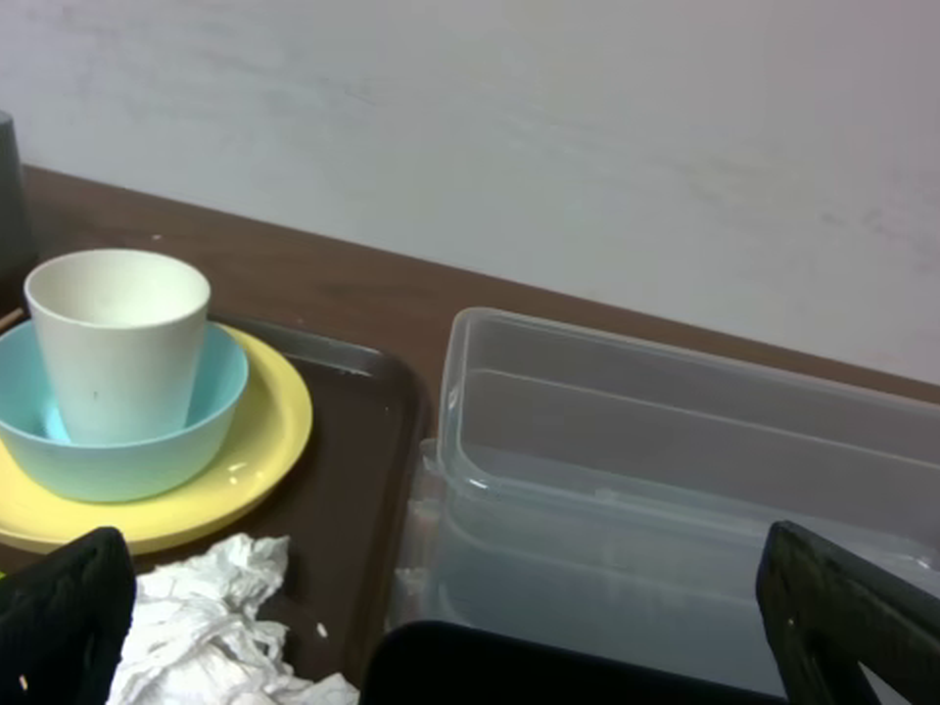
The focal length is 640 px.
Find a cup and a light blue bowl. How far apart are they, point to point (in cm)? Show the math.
Cup: pixel (118, 300), depth ≈ 30.2 cm
Light blue bowl: pixel (128, 470), depth ≈ 27.5 cm
Difference across the image ≈ 7.8 cm
Depth difference = 30.2 − 27.5 = 2.7 cm
Straight-line distance = √(difference across the image² + depth difference²) = √(7.8² + 2.7²) = 8.3 cm
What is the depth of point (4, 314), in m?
0.403
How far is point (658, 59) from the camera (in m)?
0.505
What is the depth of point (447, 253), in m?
0.609
